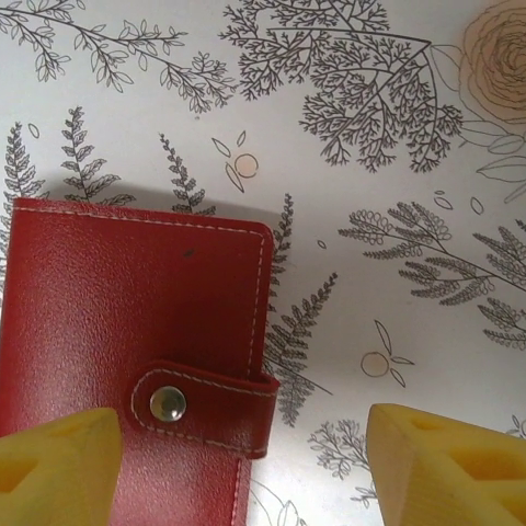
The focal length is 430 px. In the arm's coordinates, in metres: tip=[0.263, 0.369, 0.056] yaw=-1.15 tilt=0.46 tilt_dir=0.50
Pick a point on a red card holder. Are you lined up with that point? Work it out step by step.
Red card holder: pixel (134, 309)
Where the gripper would land: (246, 397)
Offset right in the image: about -0.030 m
Offset up in the image: about 0.023 m
Image right, in the arm's axes = (cos(yaw), sin(yaw)) = (cos(-1.15), sin(-1.15)) = (0.408, -0.913)
Image up, in the arm's axes = (-sin(yaw), cos(yaw)) = (0.913, 0.408)
Move = offset right * image right + offset up * image up = -0.030 * (0.408, -0.913) + 0.023 * (0.913, 0.408) = (0.009, 0.037) m
New position = tip + move = (0.263, 0.369) + (0.009, 0.037) = (0.272, 0.406) m
Length of the move = sqrt(0.009^2 + 0.037^2) = 0.038 m
Lined up (within 0.02 m)? 0.038 >= 0.02, so no
